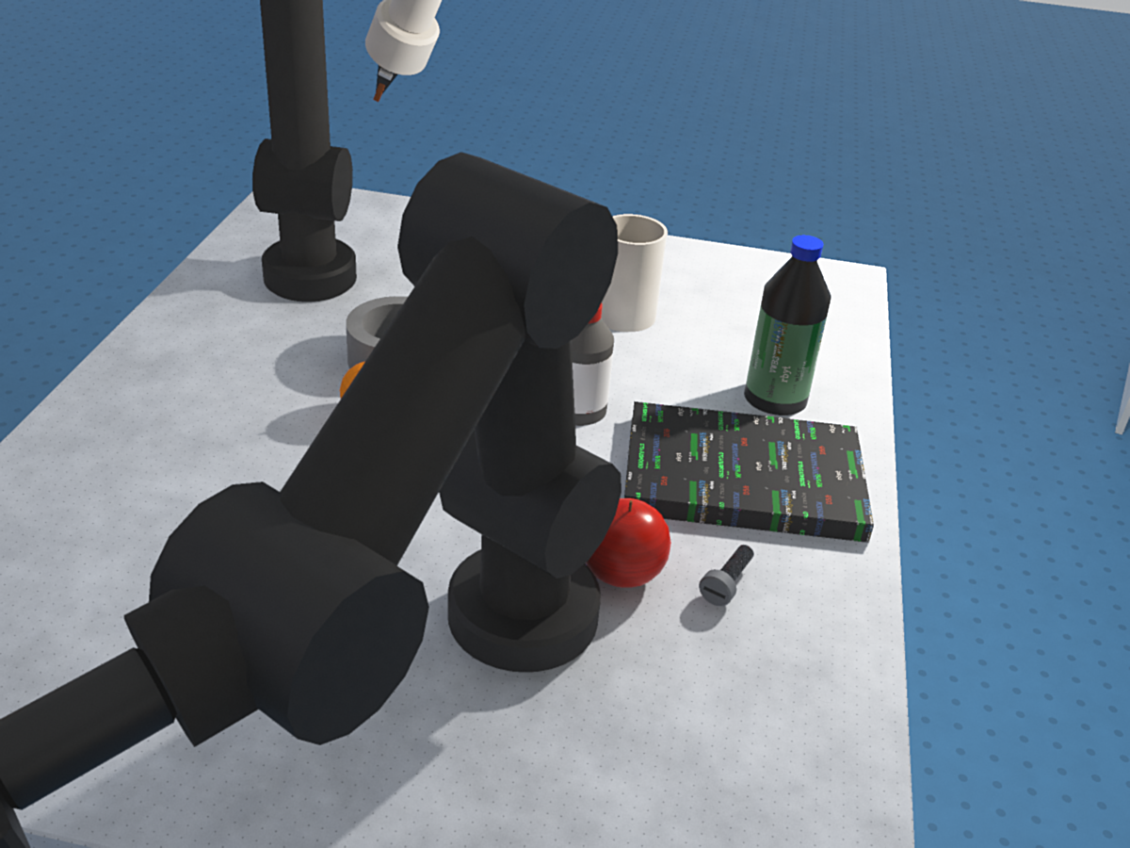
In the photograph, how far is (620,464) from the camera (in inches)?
45.34

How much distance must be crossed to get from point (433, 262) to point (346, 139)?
2.86m

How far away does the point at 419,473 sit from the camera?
62.0cm

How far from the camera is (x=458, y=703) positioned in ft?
2.94

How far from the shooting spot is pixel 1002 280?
2.97m

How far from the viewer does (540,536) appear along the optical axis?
83.8cm

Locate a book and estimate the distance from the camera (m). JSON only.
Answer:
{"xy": [750, 471], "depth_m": 1.121}

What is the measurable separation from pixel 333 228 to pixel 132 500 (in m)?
0.44

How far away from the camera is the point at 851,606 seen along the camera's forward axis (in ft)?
3.32

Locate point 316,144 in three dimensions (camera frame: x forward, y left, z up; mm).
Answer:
(1277, 268, 301)

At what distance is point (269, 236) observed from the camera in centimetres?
148.2

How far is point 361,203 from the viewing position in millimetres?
1577

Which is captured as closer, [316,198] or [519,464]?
[519,464]

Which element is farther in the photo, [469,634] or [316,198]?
[316,198]

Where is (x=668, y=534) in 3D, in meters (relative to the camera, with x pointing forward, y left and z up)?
(0.992, -0.086, -0.093)

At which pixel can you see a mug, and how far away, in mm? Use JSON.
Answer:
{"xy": [636, 274], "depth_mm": 1310}

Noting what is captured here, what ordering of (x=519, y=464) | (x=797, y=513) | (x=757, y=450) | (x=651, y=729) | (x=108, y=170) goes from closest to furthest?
(x=519, y=464)
(x=651, y=729)
(x=797, y=513)
(x=757, y=450)
(x=108, y=170)

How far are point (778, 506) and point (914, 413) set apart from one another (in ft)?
4.87

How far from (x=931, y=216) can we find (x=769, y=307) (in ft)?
7.45
